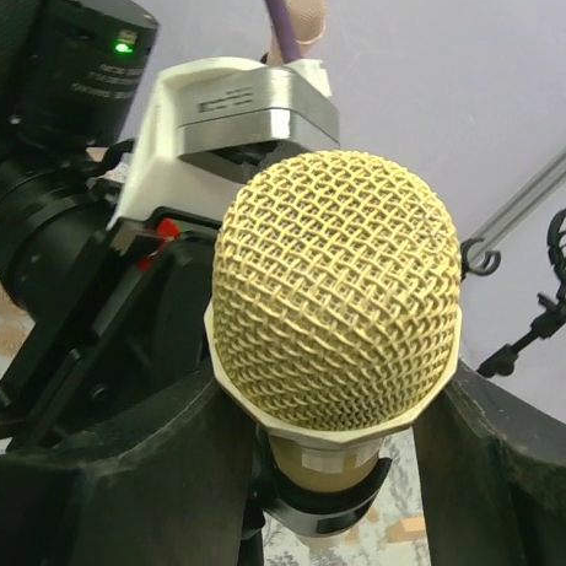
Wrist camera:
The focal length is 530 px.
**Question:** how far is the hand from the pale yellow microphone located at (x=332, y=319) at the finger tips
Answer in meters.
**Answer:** 0.069

